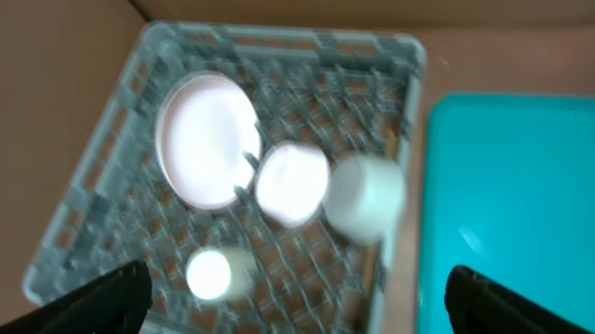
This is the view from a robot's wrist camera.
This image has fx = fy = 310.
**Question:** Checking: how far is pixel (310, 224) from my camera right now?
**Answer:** It's 47.8 cm away.

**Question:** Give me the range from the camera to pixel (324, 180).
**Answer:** Roughly 39.2 cm.

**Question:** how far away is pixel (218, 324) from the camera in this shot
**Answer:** I'd say 44.8 cm.

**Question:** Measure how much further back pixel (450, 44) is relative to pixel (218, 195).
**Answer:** Roughly 10.2 cm farther from the camera.

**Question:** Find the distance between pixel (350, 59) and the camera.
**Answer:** I'd say 51.1 cm.

